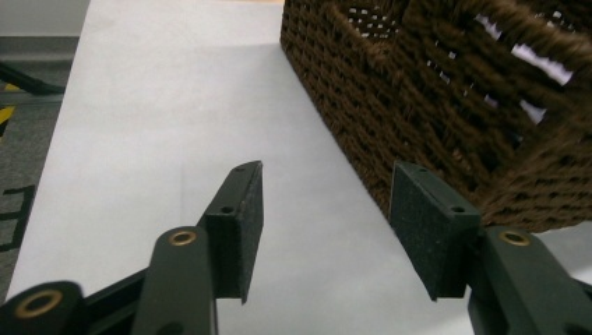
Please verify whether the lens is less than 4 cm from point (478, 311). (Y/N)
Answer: N.
